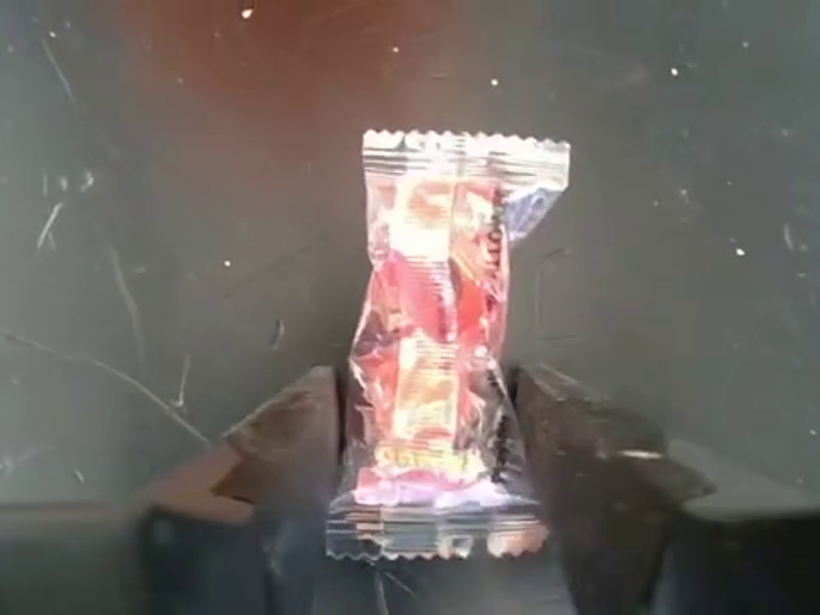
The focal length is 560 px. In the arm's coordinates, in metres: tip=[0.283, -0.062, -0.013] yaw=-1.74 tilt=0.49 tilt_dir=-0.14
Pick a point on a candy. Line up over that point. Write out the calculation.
Candy: pixel (443, 342)
Where the gripper would land: (423, 398)
Gap right in the picture ≈ 0.003 m
Gap up in the picture ≈ 0.011 m
Picture right, in the arm's axes = (cos(yaw), sin(yaw)) = (cos(-1.74), sin(-1.74)) = (-0.168, -0.986)
Picture up, in the arm's axes = (-sin(yaw), cos(yaw)) = (0.986, -0.168)
Move = gap right × picture right + gap up × picture up = 0.003 × (-0.168, -0.986) + 0.011 × (0.986, -0.168) = (0.010, -0.005) m
Goal = tip + move = (0.283, -0.062) + (0.010, -0.005) = (0.293, -0.067) m
Length of the move = √(0.010² + (-0.005)²) = 0.011 m
Already lined up (within 0.02 m)? 0.011 < 0.02, so yes
